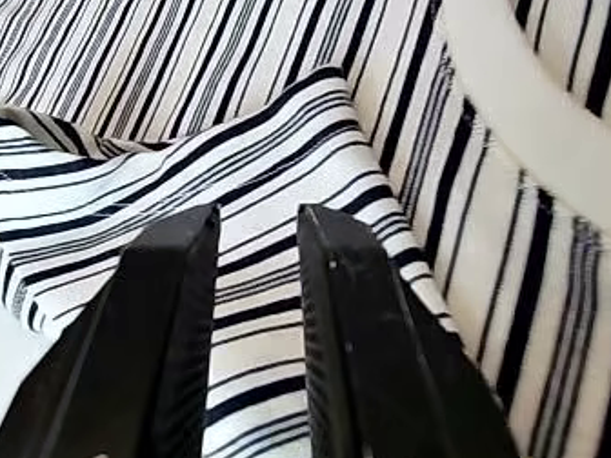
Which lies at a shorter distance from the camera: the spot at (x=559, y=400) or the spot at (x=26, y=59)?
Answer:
The spot at (x=559, y=400).
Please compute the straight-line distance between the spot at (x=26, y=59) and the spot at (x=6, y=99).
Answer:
2.4cm.
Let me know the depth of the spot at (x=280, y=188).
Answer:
15.2cm.
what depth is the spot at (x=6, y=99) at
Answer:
25.8cm.
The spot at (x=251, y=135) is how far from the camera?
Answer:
16.2cm.
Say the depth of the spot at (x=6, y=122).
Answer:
18.0cm.
